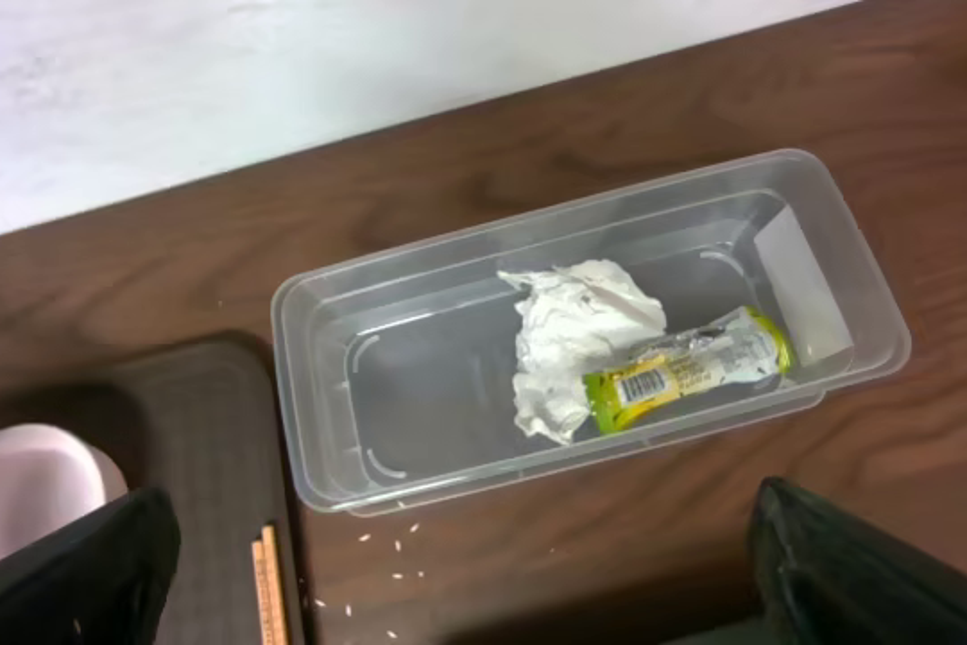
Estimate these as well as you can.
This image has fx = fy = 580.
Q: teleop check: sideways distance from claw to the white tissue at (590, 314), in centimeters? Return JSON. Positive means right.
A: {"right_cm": 8.8}
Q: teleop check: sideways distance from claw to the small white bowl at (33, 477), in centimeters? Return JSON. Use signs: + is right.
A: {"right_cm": -28.7}
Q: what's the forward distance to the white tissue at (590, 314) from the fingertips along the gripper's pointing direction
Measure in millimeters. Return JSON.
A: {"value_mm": 274}
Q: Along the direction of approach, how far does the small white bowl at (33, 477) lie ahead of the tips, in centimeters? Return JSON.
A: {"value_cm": 23.8}
